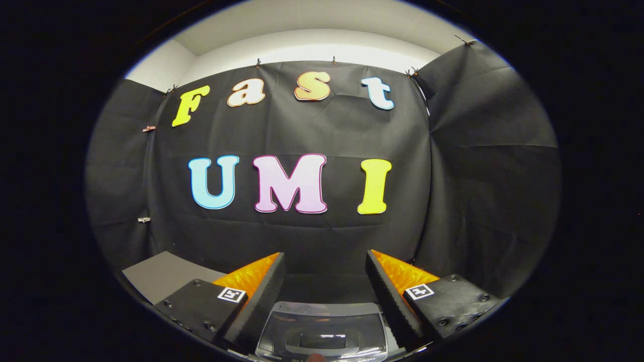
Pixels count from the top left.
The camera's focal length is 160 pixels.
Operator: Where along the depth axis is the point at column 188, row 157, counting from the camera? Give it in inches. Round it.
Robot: about 27 inches
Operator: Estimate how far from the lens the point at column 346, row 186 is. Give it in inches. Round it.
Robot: about 30 inches
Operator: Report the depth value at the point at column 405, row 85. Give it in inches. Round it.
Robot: about 29 inches
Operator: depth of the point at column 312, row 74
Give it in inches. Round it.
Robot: about 28 inches
